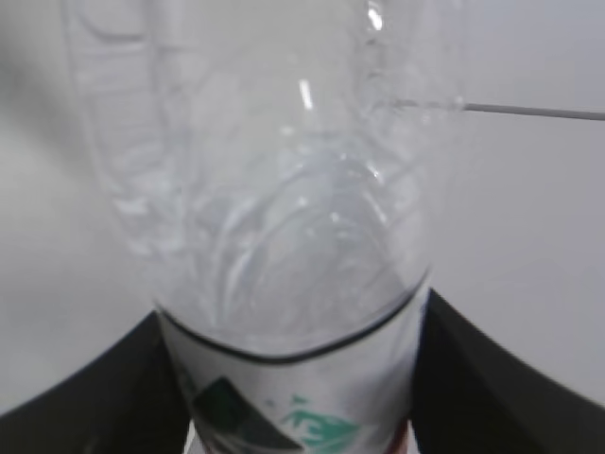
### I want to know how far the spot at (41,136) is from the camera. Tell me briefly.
Depth: 21.0 cm.

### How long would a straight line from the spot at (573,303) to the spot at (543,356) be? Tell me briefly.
Looks like 4.8 cm.

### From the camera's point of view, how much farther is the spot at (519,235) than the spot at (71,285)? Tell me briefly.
I'd say 15.9 cm.

